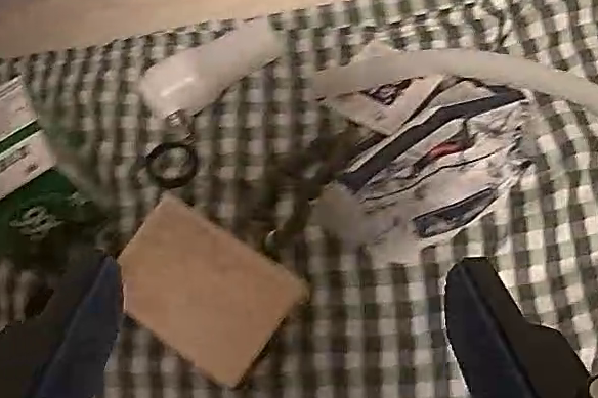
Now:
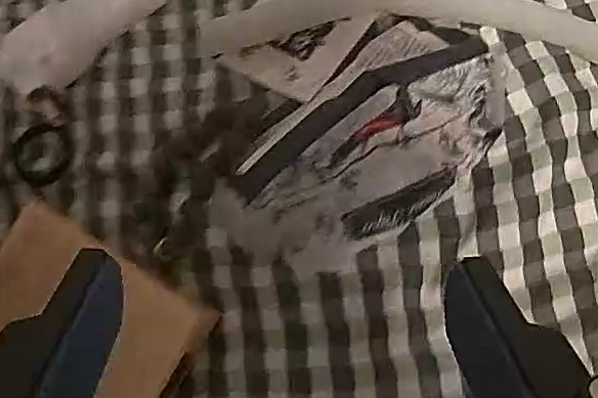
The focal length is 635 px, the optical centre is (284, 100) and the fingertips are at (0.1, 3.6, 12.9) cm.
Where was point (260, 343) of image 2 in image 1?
[343, 314]
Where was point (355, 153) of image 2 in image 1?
[426, 169]
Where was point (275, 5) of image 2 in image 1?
[366, 64]
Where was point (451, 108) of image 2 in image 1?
[497, 141]
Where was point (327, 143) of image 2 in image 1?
[411, 156]
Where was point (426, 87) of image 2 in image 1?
[482, 121]
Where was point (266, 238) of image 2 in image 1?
[355, 232]
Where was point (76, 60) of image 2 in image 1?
[206, 94]
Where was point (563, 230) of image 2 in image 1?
[575, 238]
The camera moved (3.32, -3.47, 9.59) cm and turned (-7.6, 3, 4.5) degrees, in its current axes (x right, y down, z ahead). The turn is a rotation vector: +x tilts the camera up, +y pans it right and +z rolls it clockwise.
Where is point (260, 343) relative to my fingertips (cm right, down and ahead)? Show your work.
Match in image 1: (343, 314)
Lens distortion: significant, but it mostly cancels in the depth
Without the rotation = (343, 314) rotated by (7.6, -3, -4.5) degrees = (321, 219)
Shift in y = 219 - 343 = -124 px
Pixels from centre = 219 - 100 = 119 px
Depth = (focal length * move down - pixels from centre * move ahead) / shift = (635 * (-3.47) - 119 * 9.59) / (-124) = (-2203.45 - 1141.21) / (-124) = -3344.66 / (-124) = 27.0 cm
Right of the camera ~ -1.1 cm
Down from the camera ~ 10.8 cm
From the fingertips = (right, down, depth) - fingertips = (-1.1, 10.8, 27.0) - (0.1, 3.6, 12.9) = (-1.2, 7.2, 14.1) cm
Is that point where the fingertips would close? no
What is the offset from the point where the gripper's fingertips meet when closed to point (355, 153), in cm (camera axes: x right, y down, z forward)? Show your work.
Match in image 1: (426, 169)
Lens distortion: small
Without the rotation = (426, 169) rotated by (7.6, -3, -4.5) degrees = (393, 74)
Shift in y = 74 - 153 = -79 px
Pixels from centre = 74 - 100 = -26 px
Depth = (focal length * move down - pixels from centre * move ahead) / shift = (635 * (-3.47) - (-26) * 9.59) / (-79) = (-2203.45 - (-249.34)) / (-79) = -1954.11 / (-79) = 24.7 cm
Right of the camera = (x - centre x) * depth / focal length = (355 - 284) * 24.7 / 635 = 2.8 cm
Down from the camera = (y - centre y) * depth / focal length = (153 - 100) * 24.7 / 635 = 2.1 cm
From the fingertips = (right, down, depth) - fingertips = (2.8, 2.1, 24.7) - (0.1, 3.6, 12.9) = (2.7, -1.5, 11.8) cm
Is that point where the fingertips would close? no
